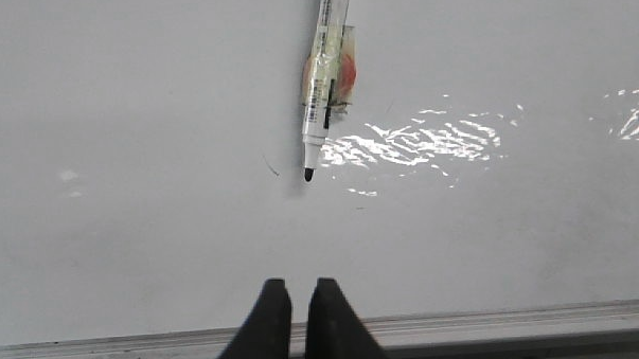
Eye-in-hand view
Input: What lateral offset do the fingertips have to make up to be aligned with the white marker at (329, 53)? Give it in metres. No need to be exact. Answer in a sentence.
Output: The left/right gap between the gripper fingers and the white marker at (329, 53) measures 0.02 m to the right.
Input: In the direction the gripper is pointing, how far off is the white marker at (329, 53)? Give it in metres. No need to be exact. Answer in a sentence.
Output: Along the tool axis, the white marker at (329, 53) sits beyond the tool tip by 0.19 m.
Input: Estimate the distance between the fingertips and the tiny dark stroke at (268, 164). Give it in metres. No need to be exact. Reply in plain English.
Output: Straight-line range from the fingertips to the tiny dark stroke at (268, 164): 0.19 m.
